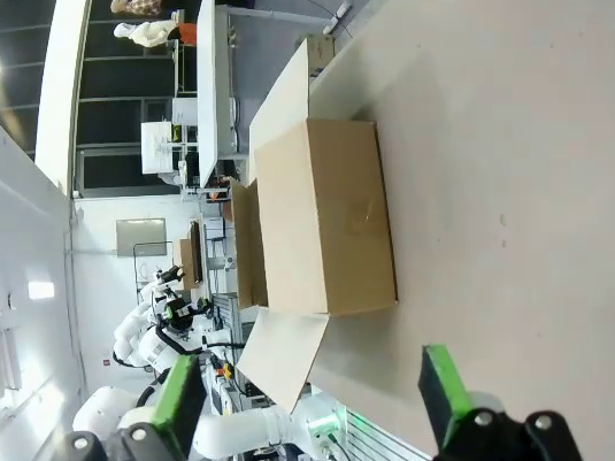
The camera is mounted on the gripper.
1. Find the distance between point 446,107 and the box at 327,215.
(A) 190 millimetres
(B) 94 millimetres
A
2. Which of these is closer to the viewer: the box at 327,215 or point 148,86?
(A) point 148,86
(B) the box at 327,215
B
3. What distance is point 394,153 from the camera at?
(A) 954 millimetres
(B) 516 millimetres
B
